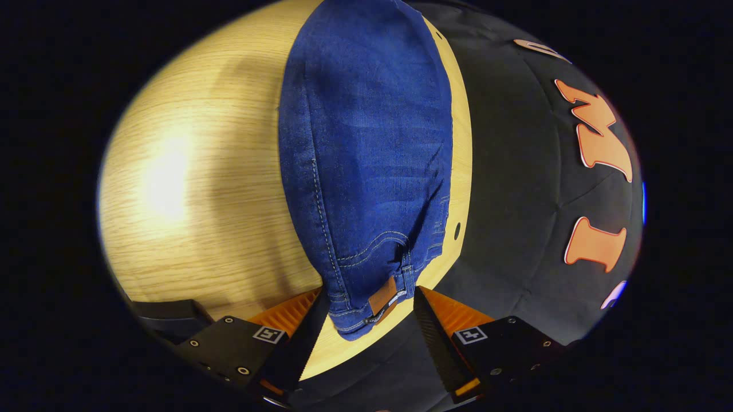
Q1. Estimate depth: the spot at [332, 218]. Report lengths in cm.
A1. 10.6 centimeters

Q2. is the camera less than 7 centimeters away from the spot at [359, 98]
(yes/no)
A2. No

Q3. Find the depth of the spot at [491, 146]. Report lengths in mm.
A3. 420 millimeters

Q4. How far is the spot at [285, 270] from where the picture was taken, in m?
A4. 0.102 meters

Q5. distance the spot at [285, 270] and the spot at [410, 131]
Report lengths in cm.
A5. 15.2 centimeters

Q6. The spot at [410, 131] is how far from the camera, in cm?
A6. 14.0 centimeters

